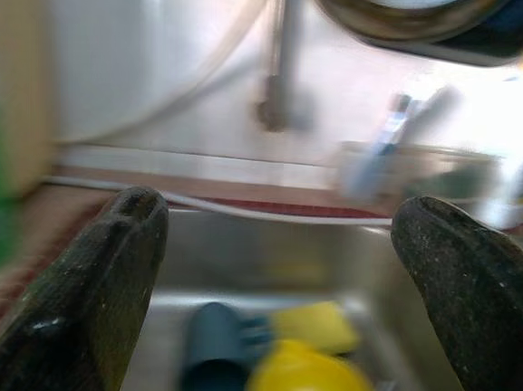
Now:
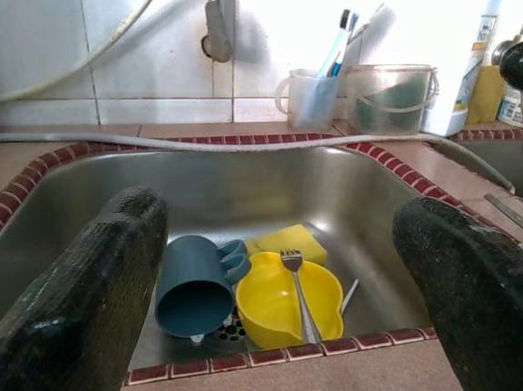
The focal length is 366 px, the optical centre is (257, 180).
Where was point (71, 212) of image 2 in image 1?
hidden
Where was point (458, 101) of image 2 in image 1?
[521, 195]
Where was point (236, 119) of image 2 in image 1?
[282, 183]
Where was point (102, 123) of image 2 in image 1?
[152, 173]
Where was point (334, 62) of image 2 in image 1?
[388, 143]
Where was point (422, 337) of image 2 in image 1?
out of view
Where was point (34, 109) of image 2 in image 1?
[93, 153]
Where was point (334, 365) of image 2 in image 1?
out of view
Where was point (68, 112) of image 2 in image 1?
[122, 160]
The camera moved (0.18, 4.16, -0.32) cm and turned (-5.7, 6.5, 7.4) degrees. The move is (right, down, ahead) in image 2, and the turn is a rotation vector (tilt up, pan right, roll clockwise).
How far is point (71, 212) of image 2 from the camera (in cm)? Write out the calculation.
Match in image 1: hidden, so can't triangulate
Estimated depth ≈ 41.5 cm
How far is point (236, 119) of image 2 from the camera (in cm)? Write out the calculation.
Match in image 1: (282, 183)
Lens distortion: small
Corrected for the turn = (282, 183) rotated by (5.7, -6.5, -7.4) degrees = (238, 146)
Parallax in y = 146 - 119 = 27 px
Pixels from centre = 146 - 180 = -34 px
Depth = (focal length · move down - pixels from centre · move ahead) / parallax = (366 · 4.16 - (-34) · (-0.32)) / 27 = (1522.56 - 10.88) / 27 = 1511.68 / 27 = 56.0 cm
